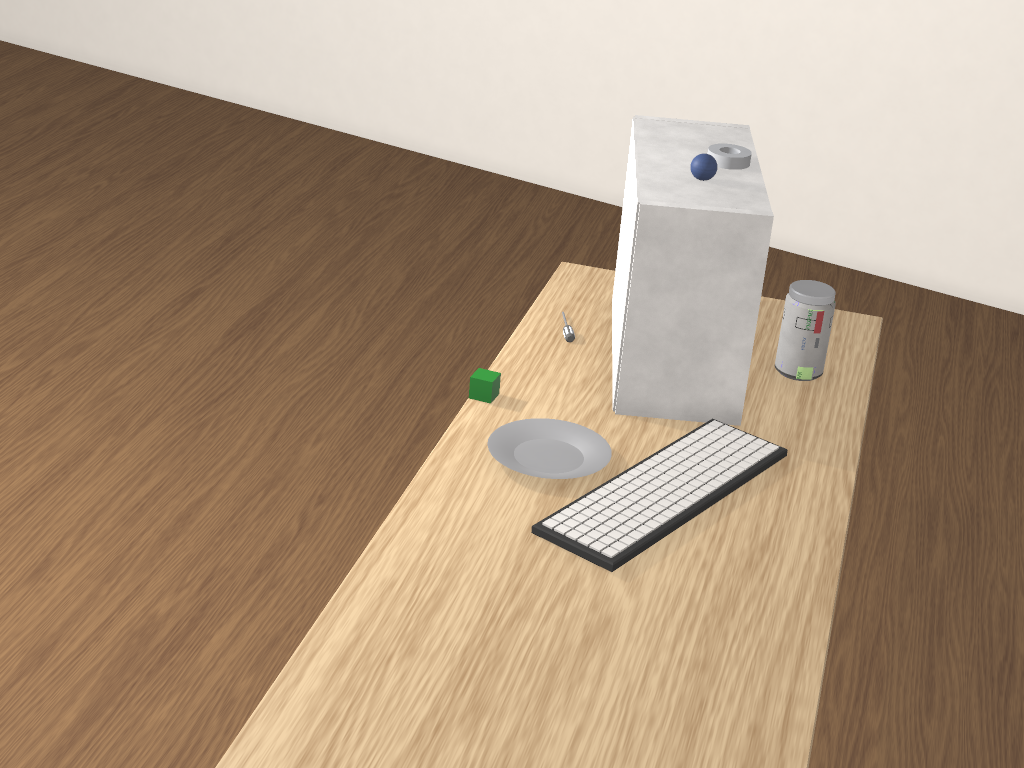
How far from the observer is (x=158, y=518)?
3299 millimetres

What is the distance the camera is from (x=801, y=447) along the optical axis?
92.66 inches

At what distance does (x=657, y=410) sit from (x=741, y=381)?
13.2 cm

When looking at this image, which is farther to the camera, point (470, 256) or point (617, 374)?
point (470, 256)

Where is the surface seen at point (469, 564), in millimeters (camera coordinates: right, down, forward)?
(-53, 226, 2006)

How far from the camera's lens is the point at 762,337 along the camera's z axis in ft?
8.846

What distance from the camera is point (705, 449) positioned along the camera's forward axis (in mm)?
2289

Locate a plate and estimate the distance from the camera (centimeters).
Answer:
(549, 448), 228.3 centimeters

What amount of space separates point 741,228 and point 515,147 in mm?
3119

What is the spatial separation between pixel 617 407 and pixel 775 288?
7.780 feet

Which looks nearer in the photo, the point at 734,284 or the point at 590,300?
the point at 734,284

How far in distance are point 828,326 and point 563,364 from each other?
0.421 metres

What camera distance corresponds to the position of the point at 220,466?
3507 millimetres

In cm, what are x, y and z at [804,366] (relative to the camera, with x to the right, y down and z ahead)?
(46.3, -2.8, 253.8)

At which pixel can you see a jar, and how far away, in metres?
[805, 330], 2.511 metres

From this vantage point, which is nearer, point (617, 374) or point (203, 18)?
point (617, 374)

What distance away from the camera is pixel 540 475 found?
86.20 inches

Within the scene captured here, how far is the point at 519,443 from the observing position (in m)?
2.288

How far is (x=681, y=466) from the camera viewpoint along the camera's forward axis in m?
2.239
